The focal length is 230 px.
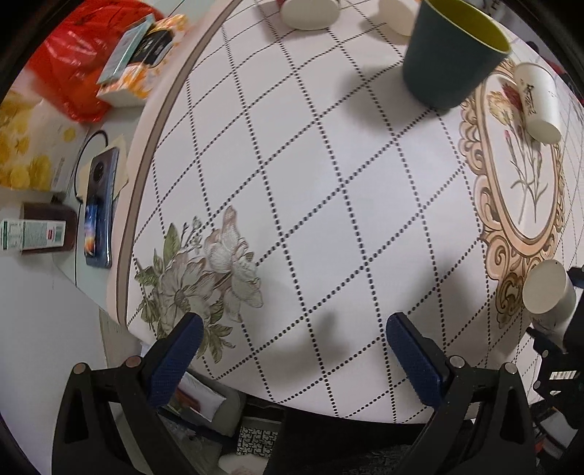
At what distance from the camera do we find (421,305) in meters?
0.16

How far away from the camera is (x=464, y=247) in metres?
0.15

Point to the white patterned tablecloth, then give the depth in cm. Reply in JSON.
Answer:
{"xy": [328, 182], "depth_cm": 16.6}

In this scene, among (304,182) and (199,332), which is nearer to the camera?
(199,332)

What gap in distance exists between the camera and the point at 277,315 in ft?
0.58

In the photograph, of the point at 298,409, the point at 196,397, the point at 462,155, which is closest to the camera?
the point at 462,155

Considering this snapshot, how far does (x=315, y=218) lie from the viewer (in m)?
0.17

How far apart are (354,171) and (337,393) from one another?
19.4 cm

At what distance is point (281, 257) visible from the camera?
17.5cm

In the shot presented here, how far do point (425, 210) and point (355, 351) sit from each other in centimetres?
12.9

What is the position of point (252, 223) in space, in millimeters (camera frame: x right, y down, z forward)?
(-33, -20, 178)

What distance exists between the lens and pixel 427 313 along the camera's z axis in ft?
0.52

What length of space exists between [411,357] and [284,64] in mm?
249

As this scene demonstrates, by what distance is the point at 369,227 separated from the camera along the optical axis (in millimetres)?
163

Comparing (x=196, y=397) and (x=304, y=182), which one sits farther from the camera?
(x=196, y=397)

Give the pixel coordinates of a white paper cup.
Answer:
[538, 102]

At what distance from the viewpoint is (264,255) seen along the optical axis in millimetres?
177

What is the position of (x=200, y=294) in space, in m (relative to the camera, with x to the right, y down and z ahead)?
(-0.085, 0.042, 0.189)

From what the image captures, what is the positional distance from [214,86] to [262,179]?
127mm

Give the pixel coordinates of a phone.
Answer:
(100,208)
